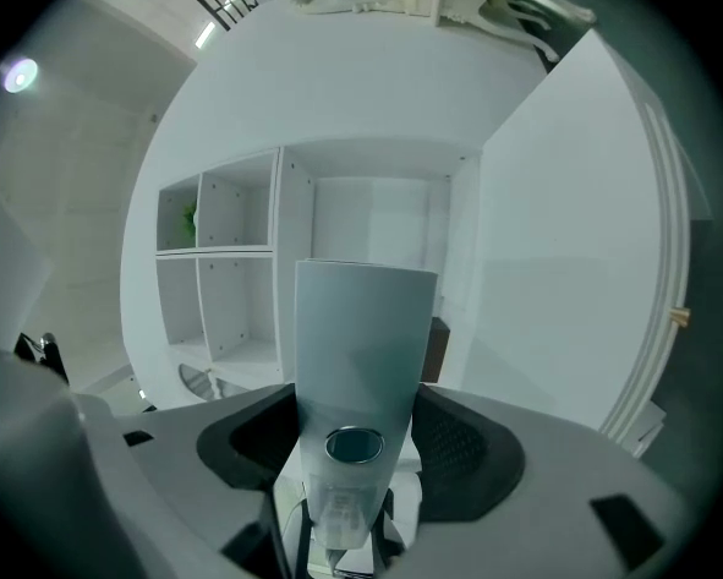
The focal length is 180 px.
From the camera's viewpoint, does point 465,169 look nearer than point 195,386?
Yes

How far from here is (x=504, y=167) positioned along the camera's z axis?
282mm

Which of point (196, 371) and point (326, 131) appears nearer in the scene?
point (326, 131)

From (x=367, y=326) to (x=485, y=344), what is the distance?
0.39 m

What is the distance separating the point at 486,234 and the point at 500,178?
0.414 feet

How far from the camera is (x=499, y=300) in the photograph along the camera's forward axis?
1.026ft

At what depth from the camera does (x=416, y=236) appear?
2.056 feet

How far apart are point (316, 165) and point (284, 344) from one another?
22.34 inches

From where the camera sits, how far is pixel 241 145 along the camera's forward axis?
40.0cm

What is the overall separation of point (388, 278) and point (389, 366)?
0.04 meters

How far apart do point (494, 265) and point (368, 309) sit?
38.6 centimetres

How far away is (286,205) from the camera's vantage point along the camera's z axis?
46.2cm

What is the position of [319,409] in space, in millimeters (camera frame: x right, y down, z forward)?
(-19, 55, 75)

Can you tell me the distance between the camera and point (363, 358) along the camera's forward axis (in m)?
0.07

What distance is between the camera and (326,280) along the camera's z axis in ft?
0.23

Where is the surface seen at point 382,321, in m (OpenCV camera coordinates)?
(0.008, 0.013, 0.073)

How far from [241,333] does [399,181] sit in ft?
2.90

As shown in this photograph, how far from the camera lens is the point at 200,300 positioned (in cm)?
50.4

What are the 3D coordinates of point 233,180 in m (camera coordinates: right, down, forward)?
(-0.461, -0.400, 0.534)

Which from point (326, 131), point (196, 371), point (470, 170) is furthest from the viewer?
point (196, 371)

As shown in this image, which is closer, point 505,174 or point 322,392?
point 322,392

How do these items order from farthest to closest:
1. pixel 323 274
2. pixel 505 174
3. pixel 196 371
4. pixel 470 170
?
pixel 196 371
pixel 470 170
pixel 505 174
pixel 323 274

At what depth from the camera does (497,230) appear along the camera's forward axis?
0.33 metres
